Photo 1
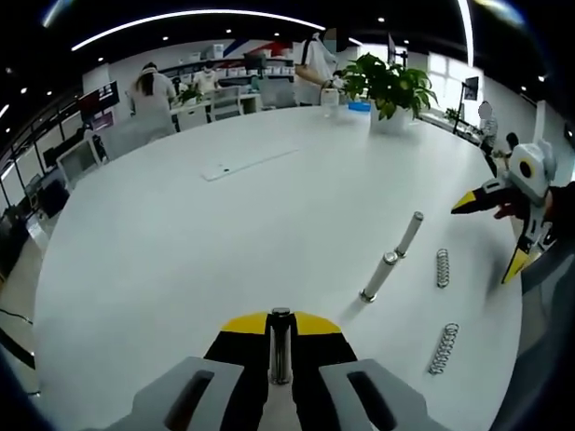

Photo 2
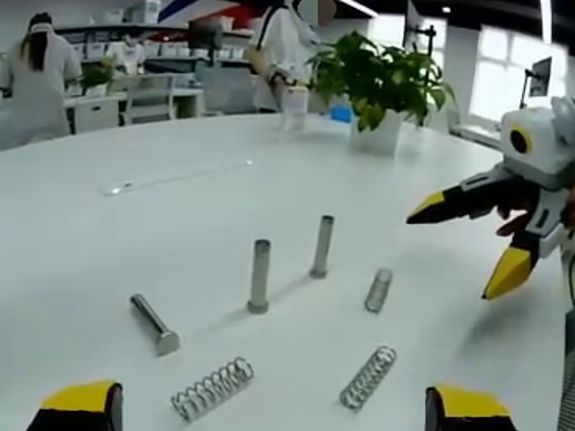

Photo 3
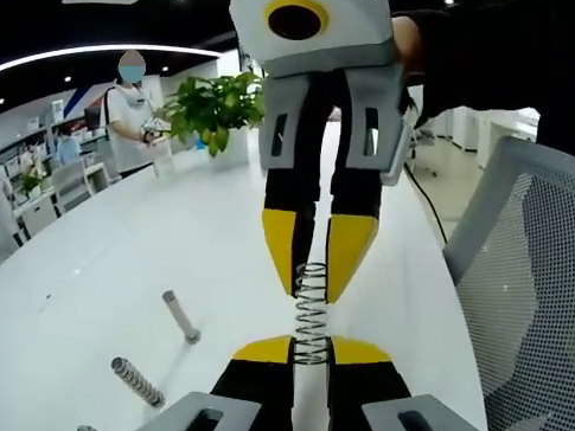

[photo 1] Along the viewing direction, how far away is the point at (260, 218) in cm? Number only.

25.9

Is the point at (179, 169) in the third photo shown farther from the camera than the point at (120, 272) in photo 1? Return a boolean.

True

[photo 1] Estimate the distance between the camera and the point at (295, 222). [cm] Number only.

25.2

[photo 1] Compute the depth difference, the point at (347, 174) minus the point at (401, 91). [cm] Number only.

-15.0

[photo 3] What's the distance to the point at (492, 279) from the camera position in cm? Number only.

19.0

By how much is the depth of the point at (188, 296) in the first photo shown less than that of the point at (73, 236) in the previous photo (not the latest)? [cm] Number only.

15.4

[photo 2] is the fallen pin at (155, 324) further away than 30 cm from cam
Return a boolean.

False

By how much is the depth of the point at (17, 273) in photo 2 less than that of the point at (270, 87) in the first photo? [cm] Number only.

210.4

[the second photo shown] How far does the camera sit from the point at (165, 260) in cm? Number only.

29.7

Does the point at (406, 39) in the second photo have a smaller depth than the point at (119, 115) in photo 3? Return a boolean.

False

